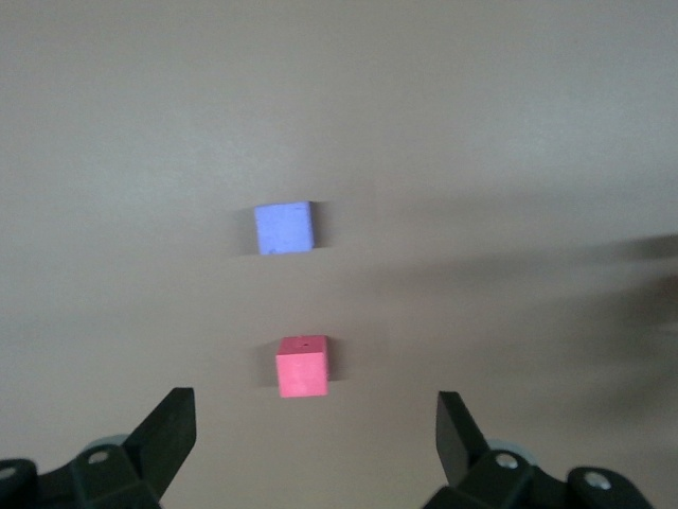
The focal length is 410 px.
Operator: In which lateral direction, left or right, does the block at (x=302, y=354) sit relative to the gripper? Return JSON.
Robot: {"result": "left"}
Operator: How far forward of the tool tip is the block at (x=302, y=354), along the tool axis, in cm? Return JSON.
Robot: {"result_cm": 35.1}
